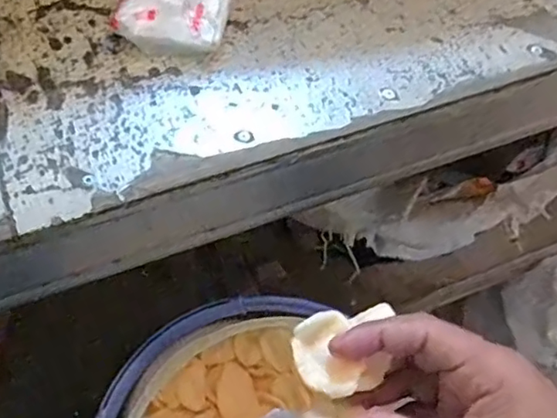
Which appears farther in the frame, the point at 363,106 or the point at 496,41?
the point at 496,41

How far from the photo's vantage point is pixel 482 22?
44.1cm

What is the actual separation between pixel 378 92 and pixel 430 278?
464 millimetres

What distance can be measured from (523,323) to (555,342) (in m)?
0.056

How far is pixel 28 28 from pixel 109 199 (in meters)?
0.166

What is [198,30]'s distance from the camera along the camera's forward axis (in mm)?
392

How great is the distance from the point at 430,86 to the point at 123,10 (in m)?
0.216

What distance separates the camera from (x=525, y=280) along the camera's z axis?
2.994 feet

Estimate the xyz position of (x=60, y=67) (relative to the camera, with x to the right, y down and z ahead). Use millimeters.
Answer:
(-152, -99, 384)

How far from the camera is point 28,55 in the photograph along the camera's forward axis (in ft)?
1.267

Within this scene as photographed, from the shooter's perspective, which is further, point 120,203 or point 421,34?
point 421,34

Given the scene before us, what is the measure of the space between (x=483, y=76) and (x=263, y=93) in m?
0.150

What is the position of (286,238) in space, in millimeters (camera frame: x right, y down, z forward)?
(8, 37, 763)

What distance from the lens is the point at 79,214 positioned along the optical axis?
0.328 metres

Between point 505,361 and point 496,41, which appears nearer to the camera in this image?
point 505,361

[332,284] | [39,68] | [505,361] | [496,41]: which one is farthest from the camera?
[332,284]

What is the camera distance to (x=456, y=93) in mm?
403

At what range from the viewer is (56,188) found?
1.095 ft

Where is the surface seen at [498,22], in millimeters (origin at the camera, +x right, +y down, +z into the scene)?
(156, -135, 442)

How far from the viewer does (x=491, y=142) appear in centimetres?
46.9

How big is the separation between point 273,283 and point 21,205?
47.4 centimetres

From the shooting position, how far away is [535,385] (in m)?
0.283

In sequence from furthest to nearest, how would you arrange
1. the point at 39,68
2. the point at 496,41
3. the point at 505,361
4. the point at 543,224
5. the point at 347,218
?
the point at 543,224 → the point at 347,218 → the point at 496,41 → the point at 39,68 → the point at 505,361
